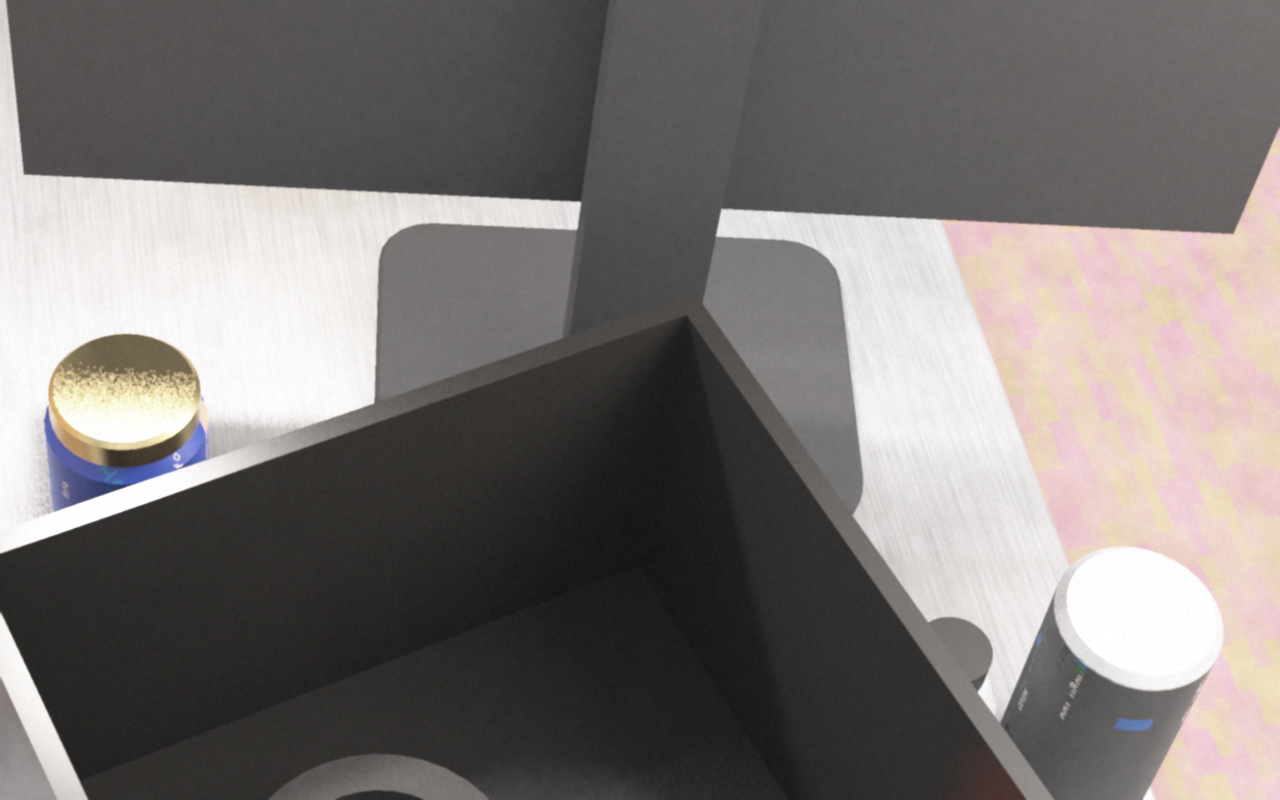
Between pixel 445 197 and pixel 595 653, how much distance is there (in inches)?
10.67

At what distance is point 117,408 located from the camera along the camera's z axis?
0.96 m

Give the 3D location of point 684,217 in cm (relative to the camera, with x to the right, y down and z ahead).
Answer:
(1.8, -7.5, 106.4)

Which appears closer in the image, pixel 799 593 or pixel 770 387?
pixel 799 593

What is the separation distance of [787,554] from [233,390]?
30.6 cm

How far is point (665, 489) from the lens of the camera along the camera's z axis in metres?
1.07

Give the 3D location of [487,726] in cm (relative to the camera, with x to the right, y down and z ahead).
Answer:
(-6.3, 13.4, 106.3)

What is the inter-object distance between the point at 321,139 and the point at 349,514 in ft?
0.56

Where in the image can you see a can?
(1113, 674)

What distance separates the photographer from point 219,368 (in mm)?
1169

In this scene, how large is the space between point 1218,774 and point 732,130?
1.25m

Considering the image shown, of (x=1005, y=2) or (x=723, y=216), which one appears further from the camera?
(x=723, y=216)

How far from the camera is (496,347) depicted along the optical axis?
1.18 meters

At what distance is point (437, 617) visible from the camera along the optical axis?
1071 mm

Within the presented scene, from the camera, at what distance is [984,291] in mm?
2435

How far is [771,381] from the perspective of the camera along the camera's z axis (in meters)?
1.19

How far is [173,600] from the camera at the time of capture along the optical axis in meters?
0.96

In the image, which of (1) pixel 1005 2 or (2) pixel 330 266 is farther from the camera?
(2) pixel 330 266
